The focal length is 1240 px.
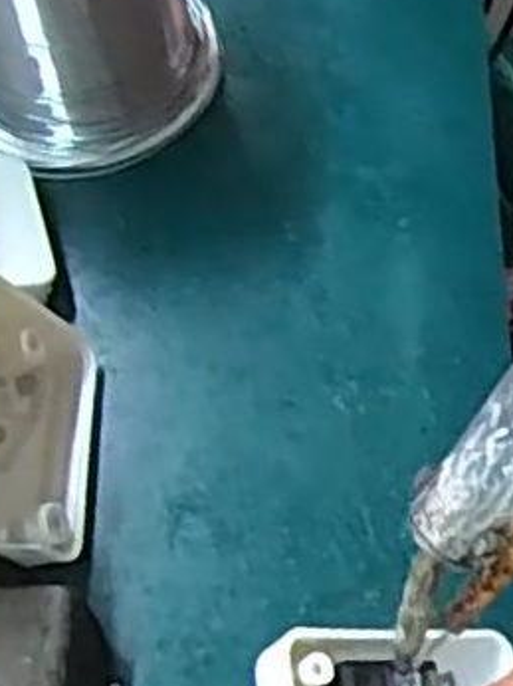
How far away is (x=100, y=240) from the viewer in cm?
28.6

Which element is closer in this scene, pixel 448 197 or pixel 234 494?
pixel 234 494

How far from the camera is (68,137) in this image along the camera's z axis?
29.2 cm

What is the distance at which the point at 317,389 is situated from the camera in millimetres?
262

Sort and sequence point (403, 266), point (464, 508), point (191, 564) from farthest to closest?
point (403, 266)
point (191, 564)
point (464, 508)

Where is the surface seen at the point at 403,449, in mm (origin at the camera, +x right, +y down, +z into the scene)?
(30, 21, 255)

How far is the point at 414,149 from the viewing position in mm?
290

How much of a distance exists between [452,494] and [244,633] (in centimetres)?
7.8

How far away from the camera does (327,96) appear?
0.300 meters

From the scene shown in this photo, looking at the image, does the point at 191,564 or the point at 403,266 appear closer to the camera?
the point at 191,564

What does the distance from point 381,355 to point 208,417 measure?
3.8 centimetres

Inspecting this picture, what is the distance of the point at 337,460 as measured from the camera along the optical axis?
254 millimetres

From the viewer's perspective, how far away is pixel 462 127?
0.293 metres

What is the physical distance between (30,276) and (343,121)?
0.084 meters

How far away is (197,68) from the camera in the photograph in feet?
0.987

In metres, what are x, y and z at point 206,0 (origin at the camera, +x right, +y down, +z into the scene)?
(-0.013, -0.087, 0.312)

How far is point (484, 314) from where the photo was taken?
27.0 cm

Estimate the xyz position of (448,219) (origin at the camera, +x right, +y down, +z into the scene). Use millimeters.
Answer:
(44, -28, 280)

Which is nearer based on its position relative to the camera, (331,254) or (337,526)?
(337,526)

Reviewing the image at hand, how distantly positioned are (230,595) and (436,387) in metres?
0.060

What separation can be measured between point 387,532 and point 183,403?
50 millimetres

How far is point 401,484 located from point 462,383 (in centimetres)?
2.6

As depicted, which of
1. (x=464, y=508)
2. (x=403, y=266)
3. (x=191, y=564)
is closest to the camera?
(x=464, y=508)
